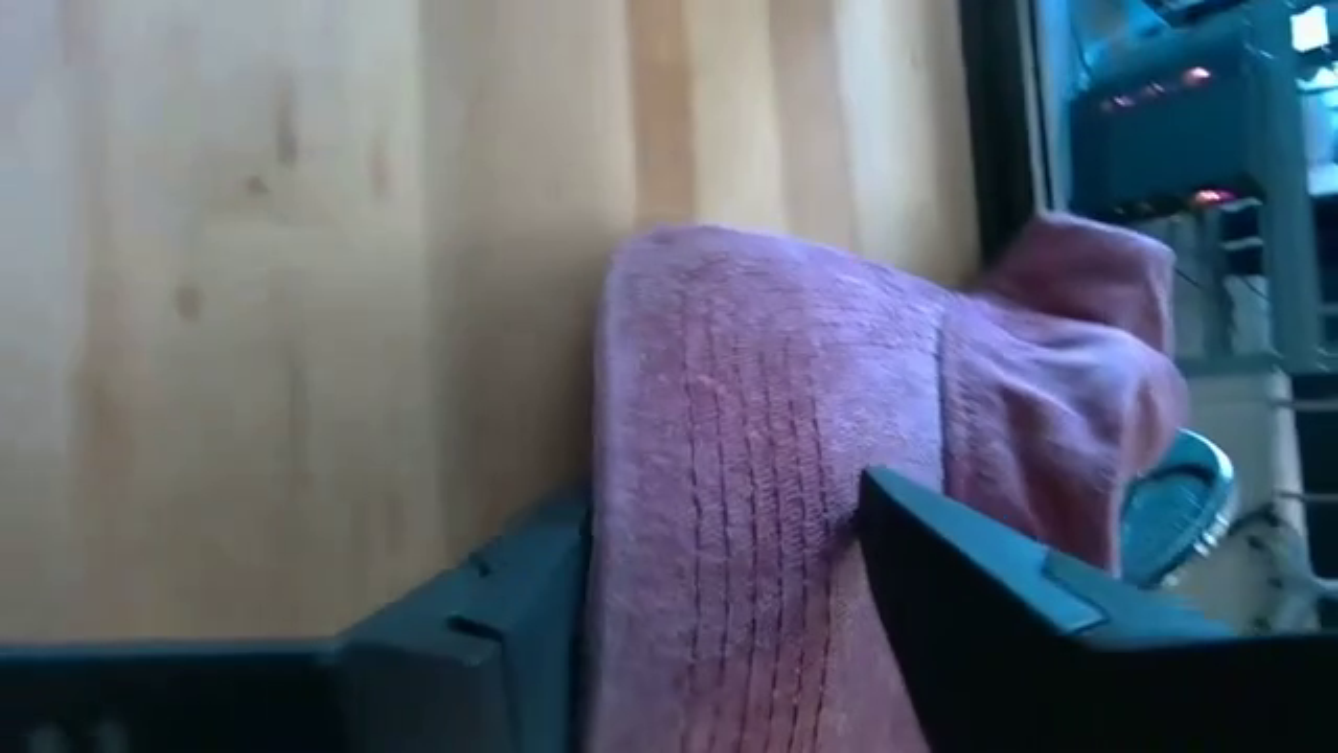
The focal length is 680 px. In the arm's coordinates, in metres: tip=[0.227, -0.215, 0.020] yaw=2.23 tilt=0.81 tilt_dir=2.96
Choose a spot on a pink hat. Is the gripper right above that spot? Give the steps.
Pink hat: pixel (755, 626)
Spot straight below the gripper: (745, 495)
Error right in the image ≈ -0.005 m
Error up in the image ≈ -0.019 m
Image right, in the arm's axes = (cos(yaw), sin(yaw)) = (cos(2.23), sin(2.23)) = (-0.612, 0.790)
Image up, in the arm's axes = (-sin(yaw), cos(yaw)) = (-0.790, -0.612)
Move = error right × image right + error up × image up = -0.005 × (-0.612, 0.790) + (-0.019) × (-0.790, -0.612) = (0.018, 0.008) m
New position = tip + move = (0.227, -0.215) + (0.018, 0.008) = (0.245, -0.207) m
Distance to move = √(0.018² + 0.008²) = 0.01970 m
Lined up (within 0.02 m)? 0.01970 < 0.02, so yes
